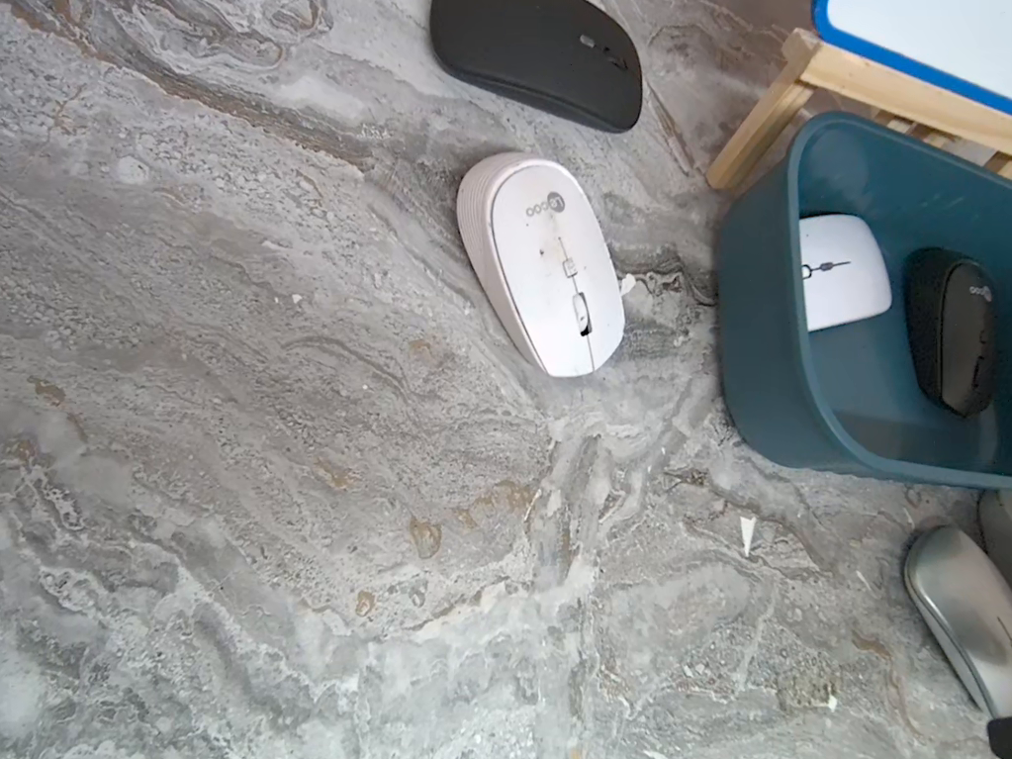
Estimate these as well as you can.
(1) If I exchange the positions of the dark mouse located at (520,38) and the grey-white mouse located at (956,586), which way does the dark mouse located at (520,38) travel in this photo, right or left?
Solution: right
(2) Dragging a cursor across the photo from the right edge to the left edge, which would it pass first, the white mouse located at (527,224) or the grey-white mouse located at (956,586)?
Solution: the grey-white mouse
